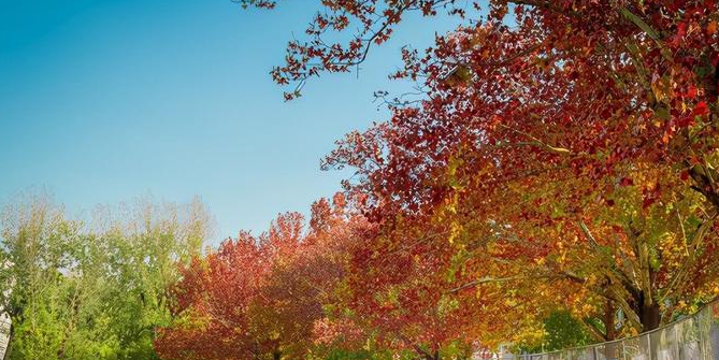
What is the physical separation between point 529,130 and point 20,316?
41.5 metres

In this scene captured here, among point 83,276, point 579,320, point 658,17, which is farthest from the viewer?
point 83,276

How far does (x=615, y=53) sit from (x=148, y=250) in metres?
45.4

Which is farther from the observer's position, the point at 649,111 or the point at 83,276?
the point at 83,276

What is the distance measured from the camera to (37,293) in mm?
45081

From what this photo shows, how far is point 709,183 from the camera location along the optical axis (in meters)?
9.39

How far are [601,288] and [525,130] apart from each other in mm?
9029

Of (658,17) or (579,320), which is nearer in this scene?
(658,17)

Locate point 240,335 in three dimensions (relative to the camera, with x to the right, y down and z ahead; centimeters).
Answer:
(-595, 779, 3947)

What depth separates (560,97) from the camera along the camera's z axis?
11468 millimetres

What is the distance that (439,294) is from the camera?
1952cm

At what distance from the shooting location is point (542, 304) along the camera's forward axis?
2367 cm

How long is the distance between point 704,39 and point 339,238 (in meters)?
32.2

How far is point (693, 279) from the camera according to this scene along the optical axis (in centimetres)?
1944

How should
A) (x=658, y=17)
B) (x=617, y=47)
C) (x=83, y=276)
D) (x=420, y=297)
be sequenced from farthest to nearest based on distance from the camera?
1. (x=83, y=276)
2. (x=420, y=297)
3. (x=617, y=47)
4. (x=658, y=17)

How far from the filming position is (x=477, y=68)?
28.7ft

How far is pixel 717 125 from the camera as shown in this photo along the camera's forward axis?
809 centimetres

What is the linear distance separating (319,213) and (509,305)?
82.4ft

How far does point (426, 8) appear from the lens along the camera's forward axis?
27.4ft

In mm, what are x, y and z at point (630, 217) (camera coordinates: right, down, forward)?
(5838, 811, 16775)

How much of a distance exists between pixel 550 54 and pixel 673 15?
4.38 feet

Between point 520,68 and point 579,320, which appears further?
point 579,320

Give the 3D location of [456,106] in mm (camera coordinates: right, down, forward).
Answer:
(1451, -1096, 11740)
